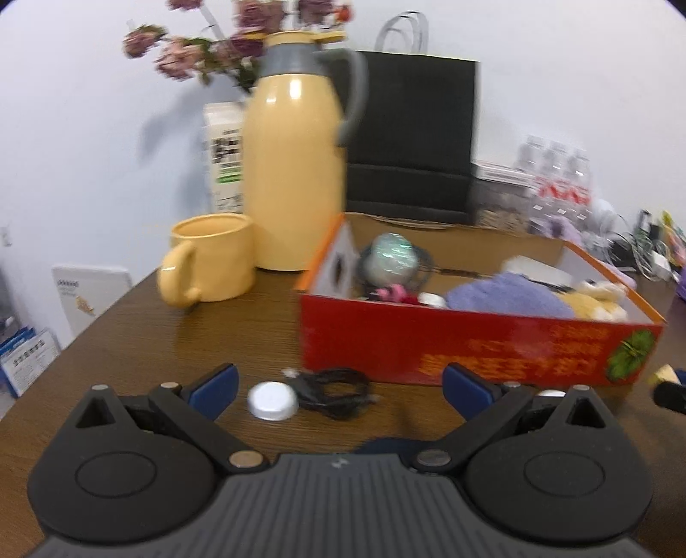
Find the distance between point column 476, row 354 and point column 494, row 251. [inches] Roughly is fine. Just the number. 9
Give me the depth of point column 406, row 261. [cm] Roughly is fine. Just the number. 34
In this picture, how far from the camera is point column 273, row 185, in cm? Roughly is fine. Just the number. 36
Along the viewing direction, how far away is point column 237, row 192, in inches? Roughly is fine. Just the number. 18
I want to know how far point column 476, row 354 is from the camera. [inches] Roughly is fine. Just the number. 8
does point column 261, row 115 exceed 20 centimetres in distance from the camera yes
